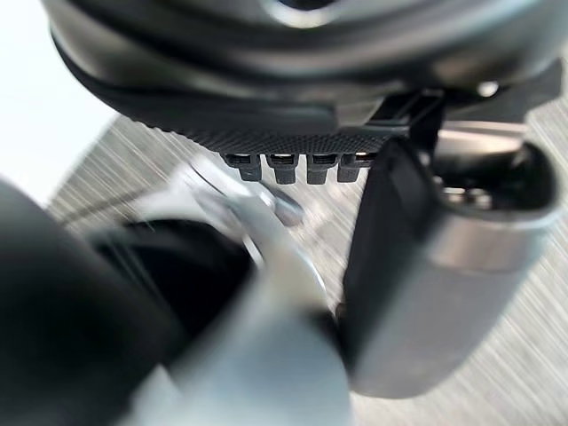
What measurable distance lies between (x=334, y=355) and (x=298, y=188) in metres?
0.548

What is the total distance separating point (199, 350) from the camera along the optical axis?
0.067 meters

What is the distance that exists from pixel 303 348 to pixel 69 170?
0.784 meters

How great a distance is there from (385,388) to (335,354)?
1.5 centimetres

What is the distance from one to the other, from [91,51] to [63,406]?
0.202 feet

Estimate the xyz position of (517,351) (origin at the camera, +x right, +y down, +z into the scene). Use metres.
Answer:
(0.624, 0.353, 0.732)

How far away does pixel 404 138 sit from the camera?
5.2 centimetres

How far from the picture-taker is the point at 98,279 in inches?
2.46

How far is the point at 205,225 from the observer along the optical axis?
0.402 feet

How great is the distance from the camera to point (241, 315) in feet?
0.260

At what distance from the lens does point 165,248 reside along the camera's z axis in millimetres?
93

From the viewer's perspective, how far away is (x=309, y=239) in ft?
2.134

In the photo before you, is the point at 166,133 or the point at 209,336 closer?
the point at 209,336

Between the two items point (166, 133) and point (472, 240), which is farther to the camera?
point (166, 133)

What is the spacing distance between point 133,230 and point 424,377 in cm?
10.4

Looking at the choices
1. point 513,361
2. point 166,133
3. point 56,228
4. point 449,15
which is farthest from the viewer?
point 513,361

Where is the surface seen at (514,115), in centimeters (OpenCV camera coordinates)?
(3.6, -1.8, 4.3)

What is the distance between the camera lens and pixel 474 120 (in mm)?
44

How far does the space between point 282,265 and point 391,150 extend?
0.074 metres

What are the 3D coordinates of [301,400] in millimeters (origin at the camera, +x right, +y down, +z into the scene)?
(2, 46, 70)

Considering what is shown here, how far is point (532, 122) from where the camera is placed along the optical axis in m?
0.560

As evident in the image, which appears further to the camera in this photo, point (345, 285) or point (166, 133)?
point (166, 133)

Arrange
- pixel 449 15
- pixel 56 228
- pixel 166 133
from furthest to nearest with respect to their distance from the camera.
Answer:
pixel 166 133
pixel 56 228
pixel 449 15
